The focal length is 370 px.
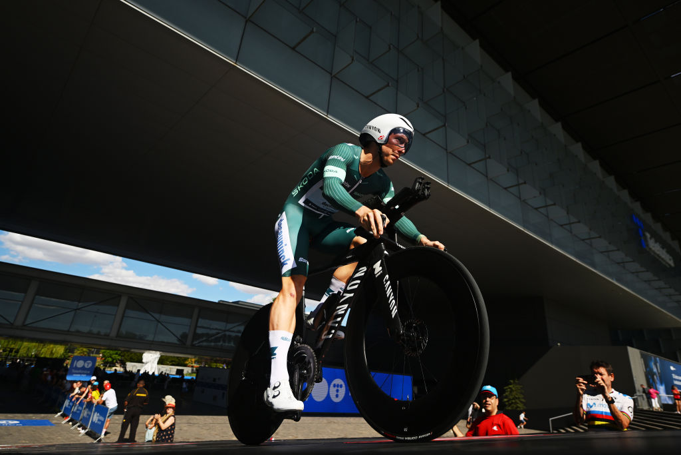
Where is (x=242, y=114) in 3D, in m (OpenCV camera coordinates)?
(-1.86, -2.13, 6.98)

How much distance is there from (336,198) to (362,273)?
0.41 meters

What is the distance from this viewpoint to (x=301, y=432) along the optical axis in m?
10.4

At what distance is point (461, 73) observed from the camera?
9.65 metres

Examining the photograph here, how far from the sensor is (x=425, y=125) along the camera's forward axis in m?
8.52

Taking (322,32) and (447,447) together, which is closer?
(447,447)

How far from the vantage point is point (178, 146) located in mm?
8156

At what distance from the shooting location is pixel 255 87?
243 inches

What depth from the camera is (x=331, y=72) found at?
6875 millimetres

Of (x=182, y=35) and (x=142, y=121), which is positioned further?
(x=142, y=121)

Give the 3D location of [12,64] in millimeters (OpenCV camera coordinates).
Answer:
(-5478, -2708, 6133)

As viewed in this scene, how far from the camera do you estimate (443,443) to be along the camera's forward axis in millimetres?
1709

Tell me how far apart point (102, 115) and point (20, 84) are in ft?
4.16

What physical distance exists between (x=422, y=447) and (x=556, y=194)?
1321 cm

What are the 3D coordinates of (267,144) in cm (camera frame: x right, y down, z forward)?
(-158, -179, 791)

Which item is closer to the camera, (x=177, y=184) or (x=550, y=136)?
(x=177, y=184)

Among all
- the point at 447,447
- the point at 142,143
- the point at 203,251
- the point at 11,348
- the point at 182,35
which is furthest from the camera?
the point at 11,348

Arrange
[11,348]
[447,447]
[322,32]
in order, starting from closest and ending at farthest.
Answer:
[447,447] < [322,32] < [11,348]

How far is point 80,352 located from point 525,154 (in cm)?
8140

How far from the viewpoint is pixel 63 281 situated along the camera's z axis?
2052 centimetres

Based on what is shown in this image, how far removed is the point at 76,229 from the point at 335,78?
500 inches

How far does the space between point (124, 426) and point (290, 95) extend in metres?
8.48

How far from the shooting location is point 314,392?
1313 centimetres
